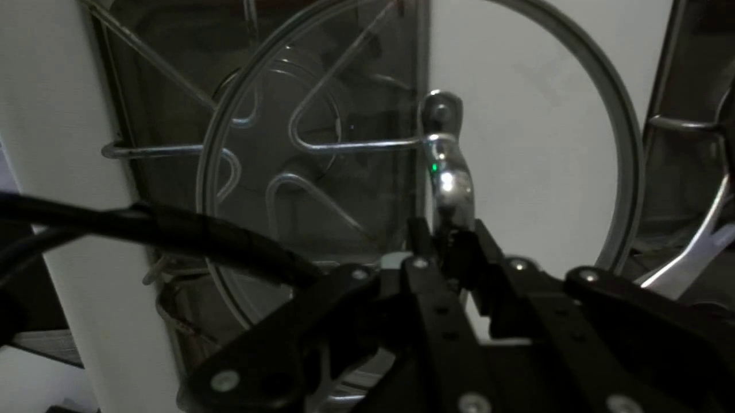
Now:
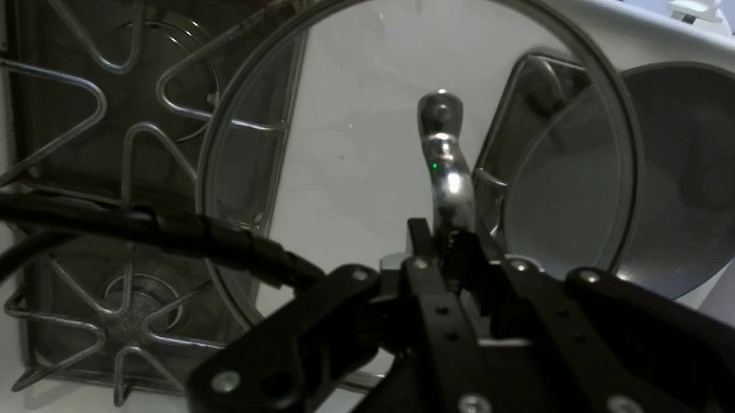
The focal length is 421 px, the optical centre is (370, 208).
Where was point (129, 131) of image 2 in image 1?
[269, 187]
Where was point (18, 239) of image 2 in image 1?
[177, 329]
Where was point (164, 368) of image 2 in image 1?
out of view
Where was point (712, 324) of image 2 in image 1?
on the gripper
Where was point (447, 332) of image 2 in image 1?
on the gripper
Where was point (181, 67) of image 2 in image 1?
[308, 103]
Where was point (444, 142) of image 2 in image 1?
moved
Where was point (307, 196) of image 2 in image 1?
hidden
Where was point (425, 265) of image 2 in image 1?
on the gripper
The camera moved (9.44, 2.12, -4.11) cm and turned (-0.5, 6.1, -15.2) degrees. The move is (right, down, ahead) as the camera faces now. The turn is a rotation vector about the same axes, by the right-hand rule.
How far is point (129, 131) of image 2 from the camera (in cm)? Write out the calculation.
Same point in image 1: (269, 187)
Lens distortion: small
Without the rotation = (269, 187) rotated by (0.5, -6.1, 15.2) degrees = (231, 150)
Parallax in x = 231 - 129 = 102 px
Pixels from centre = 231 - 370 = -139 px
Depth = (focal length · move right - pixels from centre · move ahead) / parallax = (421 · 9.44 - (-139) · (-4.11)) / 102 = (3974.24 - 571.29) / 102 = 3402.95 / 102 = 33.4 cm
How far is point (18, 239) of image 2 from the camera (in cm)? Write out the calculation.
Same point in image 1: (177, 329)
Lens distortion: small
Without the rotation = (177, 329) rotated by (0.5, -6.1, 15.2) degrees = (94, 268)
Parallax in x = 94 - 18 = 76 px
Pixels from centre = 94 - 370 = -276 px
Depth = (focal length · move right - pixels from centre · move ahead) / parallax = (421 · 9.44 - (-276) · (-4.11)) / 76 = (3974.24 - 1134.36) / 76 = 2839.88 / 76 = 37.4 cm
